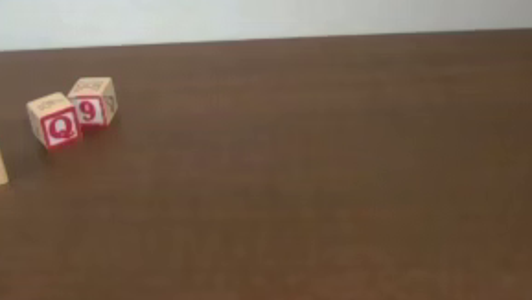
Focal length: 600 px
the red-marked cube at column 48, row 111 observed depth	45.8 centimetres
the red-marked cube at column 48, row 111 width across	3.6 centimetres
